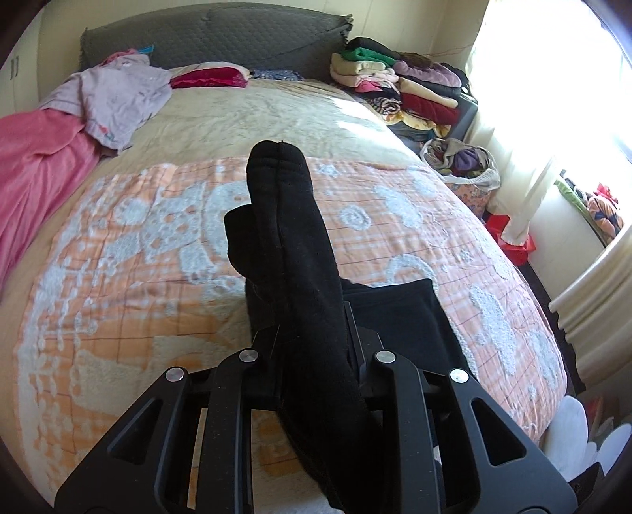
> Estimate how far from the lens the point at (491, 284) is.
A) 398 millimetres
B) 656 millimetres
A)
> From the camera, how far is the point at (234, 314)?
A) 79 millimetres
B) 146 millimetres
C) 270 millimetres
C)
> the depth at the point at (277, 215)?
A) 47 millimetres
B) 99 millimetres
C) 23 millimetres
B)
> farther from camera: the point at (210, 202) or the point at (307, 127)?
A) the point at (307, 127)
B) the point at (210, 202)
A)
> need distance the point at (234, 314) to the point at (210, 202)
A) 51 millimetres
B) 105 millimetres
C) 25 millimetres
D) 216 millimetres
D)
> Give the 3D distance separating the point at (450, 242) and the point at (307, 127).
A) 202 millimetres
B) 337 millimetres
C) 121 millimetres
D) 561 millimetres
D)
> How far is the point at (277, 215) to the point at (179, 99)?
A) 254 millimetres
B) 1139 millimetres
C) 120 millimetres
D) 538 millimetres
B)
